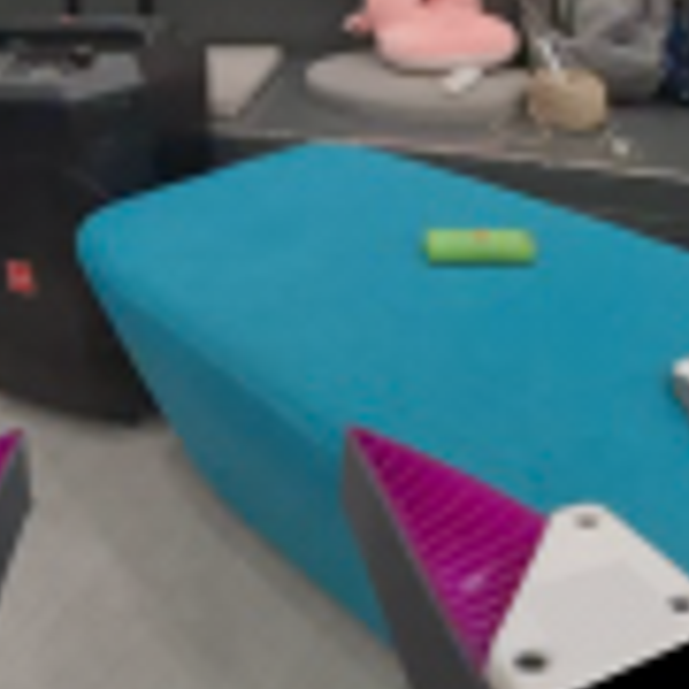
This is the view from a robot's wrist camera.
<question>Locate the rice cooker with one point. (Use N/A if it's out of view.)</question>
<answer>N/A</answer>
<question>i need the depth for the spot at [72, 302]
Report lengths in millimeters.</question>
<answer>863</answer>
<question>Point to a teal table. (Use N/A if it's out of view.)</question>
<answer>[478, 348]</answer>
